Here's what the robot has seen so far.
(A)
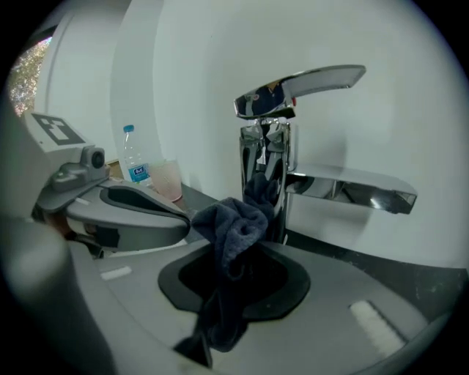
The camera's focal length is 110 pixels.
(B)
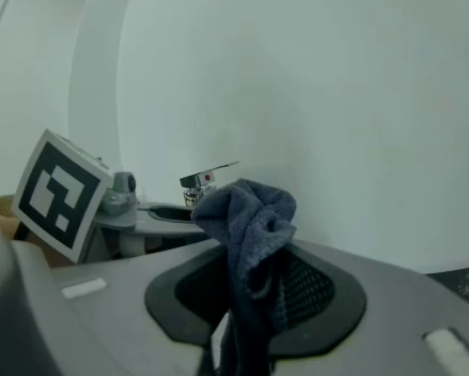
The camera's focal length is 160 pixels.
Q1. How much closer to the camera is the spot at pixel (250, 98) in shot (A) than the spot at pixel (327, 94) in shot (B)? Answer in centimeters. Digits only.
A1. 10.1

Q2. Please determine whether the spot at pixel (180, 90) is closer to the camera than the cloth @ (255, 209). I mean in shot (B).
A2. no

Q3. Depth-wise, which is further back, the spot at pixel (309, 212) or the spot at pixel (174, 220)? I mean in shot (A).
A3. spot at pixel (309, 212)

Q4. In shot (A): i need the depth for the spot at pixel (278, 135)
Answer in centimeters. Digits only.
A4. 7.1

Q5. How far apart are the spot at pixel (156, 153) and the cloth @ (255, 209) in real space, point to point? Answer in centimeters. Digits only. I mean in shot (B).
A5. 42.2

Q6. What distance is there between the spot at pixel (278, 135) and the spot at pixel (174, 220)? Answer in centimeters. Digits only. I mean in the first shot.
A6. 10.5

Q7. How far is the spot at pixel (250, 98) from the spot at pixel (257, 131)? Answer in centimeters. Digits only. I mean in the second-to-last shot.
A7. 2.5

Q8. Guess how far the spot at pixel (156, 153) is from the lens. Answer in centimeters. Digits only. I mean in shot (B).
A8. 43.1

